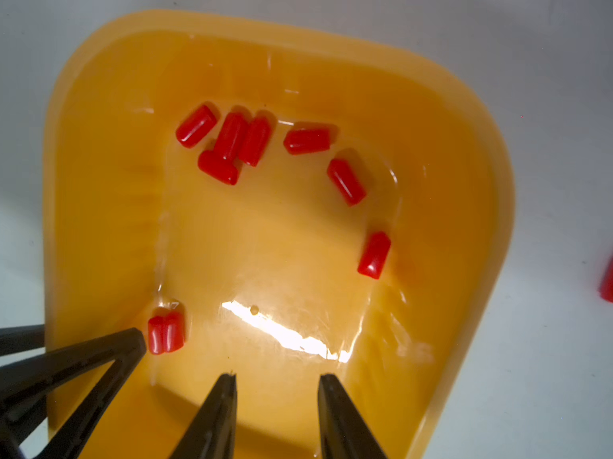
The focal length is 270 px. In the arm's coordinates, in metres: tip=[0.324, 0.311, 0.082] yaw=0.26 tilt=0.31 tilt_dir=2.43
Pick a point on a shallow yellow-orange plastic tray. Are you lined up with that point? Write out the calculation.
Shallow yellow-orange plastic tray: pixel (250, 252)
Spot straight below the gripper: (293, 300)
Gap right in the image ≈ -0.026 m
Gap up in the image ≈ 0.028 m
Image right, in the arm's axes = (cos(yaw), sin(yaw)) = (cos(0.26), sin(0.26)) = (0.966, 0.257)
Image up, in the arm's axes = (-sin(yaw), cos(yaw)) = (-0.257, 0.966)
Move = gap right × image right + gap up × image up = -0.026 × (0.966, 0.257) + 0.028 × (-0.257, 0.966) = (-0.032, 0.020) m
Target = tip + move = (0.324, 0.311) + (-0.032, 0.020) = (0.292, 0.331) m
Length of the move = √((-0.032)² + 0.020²) = 0.038 m
Lined up (within 0.02 m)? 0.038 ≥ 0.02, so no
